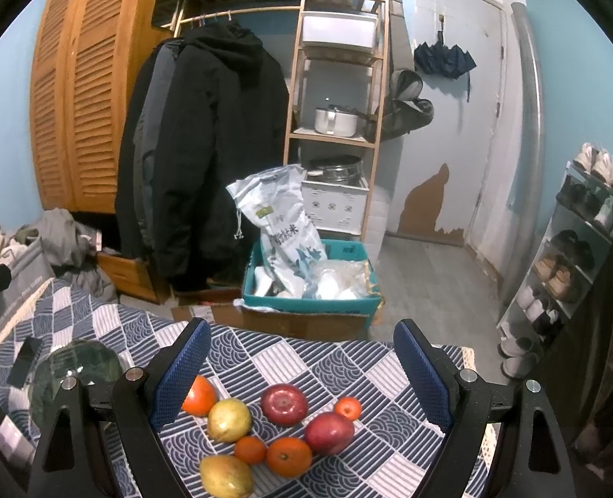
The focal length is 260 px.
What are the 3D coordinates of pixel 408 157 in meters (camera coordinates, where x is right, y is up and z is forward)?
(0.643, 0.578, 1.470)

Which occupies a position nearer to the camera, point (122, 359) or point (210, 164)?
point (122, 359)

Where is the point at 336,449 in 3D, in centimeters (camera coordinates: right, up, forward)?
(4.2, -27.5, 27.4)

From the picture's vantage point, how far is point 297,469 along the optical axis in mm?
247

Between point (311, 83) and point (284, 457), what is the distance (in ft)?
3.796

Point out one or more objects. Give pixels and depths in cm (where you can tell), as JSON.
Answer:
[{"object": "pear", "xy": [229, 419], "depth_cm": 28.3}, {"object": "bowl", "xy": [65, 371]}, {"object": "mango", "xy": [226, 476]}]

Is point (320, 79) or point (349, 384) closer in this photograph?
point (349, 384)

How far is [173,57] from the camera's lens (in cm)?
51.6

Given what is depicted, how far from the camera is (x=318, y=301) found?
616 millimetres

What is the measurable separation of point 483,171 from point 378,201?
3.263ft

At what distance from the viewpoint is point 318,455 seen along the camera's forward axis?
0.296 meters

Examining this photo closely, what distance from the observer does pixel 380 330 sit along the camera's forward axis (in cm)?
102.1

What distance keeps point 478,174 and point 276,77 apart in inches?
57.47

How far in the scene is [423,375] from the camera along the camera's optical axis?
0.079 meters

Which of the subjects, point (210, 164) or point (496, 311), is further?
point (496, 311)

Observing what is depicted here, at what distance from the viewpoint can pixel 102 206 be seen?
0.745 m

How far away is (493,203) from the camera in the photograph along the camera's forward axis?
1.409 meters

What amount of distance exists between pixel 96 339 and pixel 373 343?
60.3cm
